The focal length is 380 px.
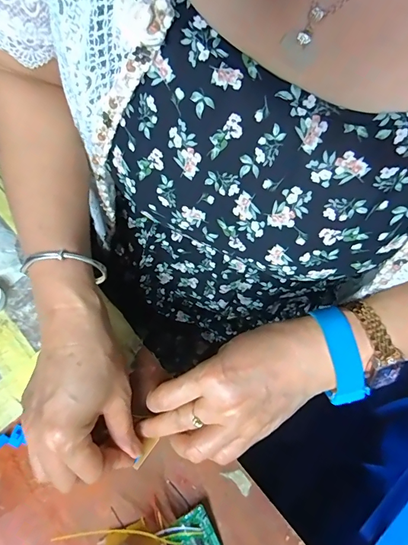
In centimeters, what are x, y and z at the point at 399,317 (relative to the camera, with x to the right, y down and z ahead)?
(14.2, 3.3, 28.6)

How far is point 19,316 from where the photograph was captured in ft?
1.12

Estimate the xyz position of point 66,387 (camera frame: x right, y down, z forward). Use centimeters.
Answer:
(-8.8, 7.3, 24.0)

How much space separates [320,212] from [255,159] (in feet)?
0.15

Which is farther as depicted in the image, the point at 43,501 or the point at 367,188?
the point at 43,501

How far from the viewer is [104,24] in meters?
0.19

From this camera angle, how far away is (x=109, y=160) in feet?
0.81

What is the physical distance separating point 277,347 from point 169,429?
0.339ft

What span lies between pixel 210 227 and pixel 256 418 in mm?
133

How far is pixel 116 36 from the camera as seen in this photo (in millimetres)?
191

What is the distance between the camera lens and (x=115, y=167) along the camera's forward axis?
0.25 m

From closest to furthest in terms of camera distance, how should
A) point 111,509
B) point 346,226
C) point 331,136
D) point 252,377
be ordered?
point 331,136 → point 346,226 → point 252,377 → point 111,509

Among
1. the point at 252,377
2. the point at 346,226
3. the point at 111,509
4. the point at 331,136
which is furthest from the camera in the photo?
the point at 111,509

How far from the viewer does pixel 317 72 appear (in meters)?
0.18

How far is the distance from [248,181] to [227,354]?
11.9 cm

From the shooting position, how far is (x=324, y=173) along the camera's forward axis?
8.01 inches

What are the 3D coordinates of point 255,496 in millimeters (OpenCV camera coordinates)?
(40, 174, 299)

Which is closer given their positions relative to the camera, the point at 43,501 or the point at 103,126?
the point at 103,126

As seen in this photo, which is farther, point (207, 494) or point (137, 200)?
point (207, 494)

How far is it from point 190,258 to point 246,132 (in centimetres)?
16.7

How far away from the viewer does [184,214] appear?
0.804 feet

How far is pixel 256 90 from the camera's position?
0.19m
